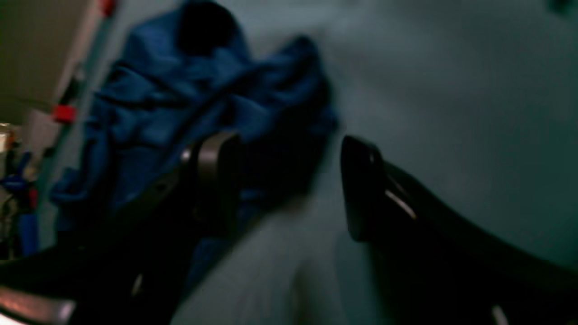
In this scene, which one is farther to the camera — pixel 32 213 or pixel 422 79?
pixel 32 213

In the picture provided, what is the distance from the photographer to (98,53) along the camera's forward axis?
0.474 meters

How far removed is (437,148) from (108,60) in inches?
20.98

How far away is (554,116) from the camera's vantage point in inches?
4.04

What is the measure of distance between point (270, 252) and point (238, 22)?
0.684 ft

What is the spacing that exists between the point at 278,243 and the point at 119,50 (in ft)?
1.453

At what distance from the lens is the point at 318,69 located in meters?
0.158

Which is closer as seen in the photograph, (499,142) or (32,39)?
(499,142)

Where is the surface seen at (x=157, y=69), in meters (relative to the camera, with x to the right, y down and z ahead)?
(-0.140, -0.099, 0.262)

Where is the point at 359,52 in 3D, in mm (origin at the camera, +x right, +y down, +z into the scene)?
(45, -71, 159)

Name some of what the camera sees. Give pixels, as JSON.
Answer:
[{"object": "t-shirt", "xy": [189, 104]}]

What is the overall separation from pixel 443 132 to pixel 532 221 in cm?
5.1

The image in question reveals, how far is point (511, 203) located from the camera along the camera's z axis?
0.105 meters

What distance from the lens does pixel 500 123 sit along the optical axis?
113 mm

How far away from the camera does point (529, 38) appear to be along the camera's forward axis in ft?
0.366

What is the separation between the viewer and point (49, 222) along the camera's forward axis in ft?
1.676

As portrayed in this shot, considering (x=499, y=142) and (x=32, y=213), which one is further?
(x=32, y=213)

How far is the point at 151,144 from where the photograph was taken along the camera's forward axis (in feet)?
0.942
